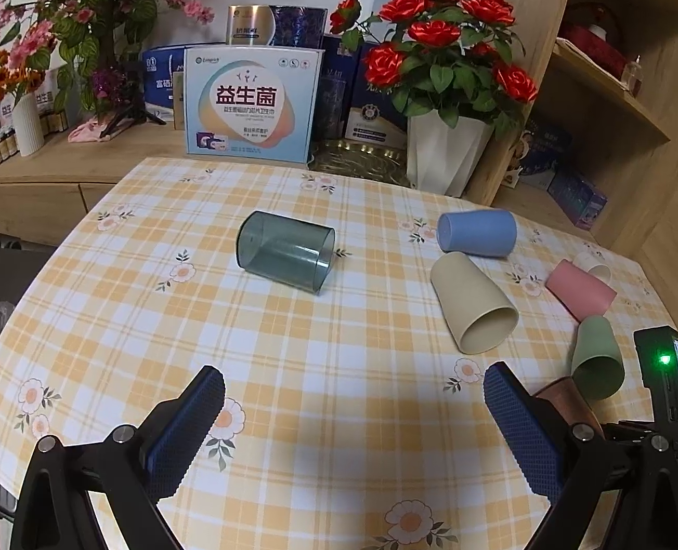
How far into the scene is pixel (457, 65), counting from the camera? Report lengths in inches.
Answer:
14.2 in
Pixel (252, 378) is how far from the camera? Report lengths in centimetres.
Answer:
26.5 cm
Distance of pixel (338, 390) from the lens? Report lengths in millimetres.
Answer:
271 mm
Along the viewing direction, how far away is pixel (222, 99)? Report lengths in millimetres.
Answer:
533 mm
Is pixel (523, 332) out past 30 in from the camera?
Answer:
nope
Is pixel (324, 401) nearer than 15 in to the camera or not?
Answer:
yep
